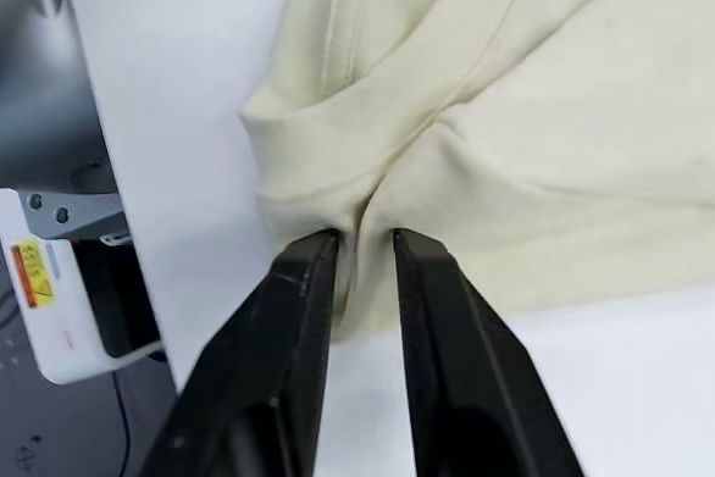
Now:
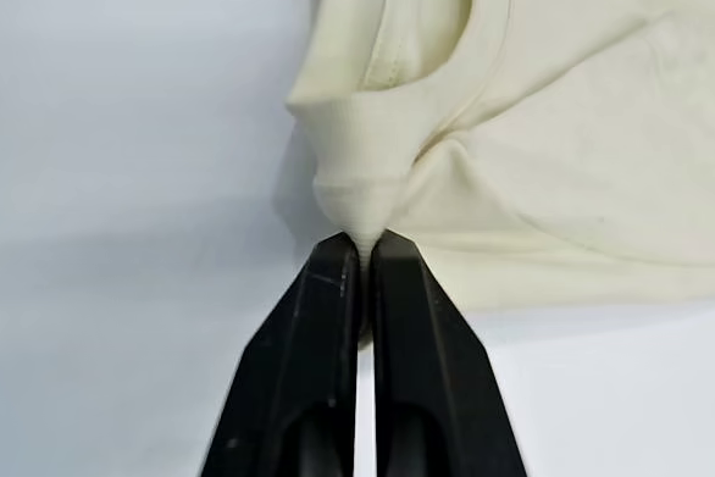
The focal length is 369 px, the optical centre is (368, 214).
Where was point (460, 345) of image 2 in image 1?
on the gripper
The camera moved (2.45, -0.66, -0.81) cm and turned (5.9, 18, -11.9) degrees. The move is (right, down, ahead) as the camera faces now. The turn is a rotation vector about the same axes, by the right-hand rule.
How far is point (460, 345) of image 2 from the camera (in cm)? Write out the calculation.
In image 1: it moves with the camera, so can't triangulate
Estimated depth ~ 6.2 cm
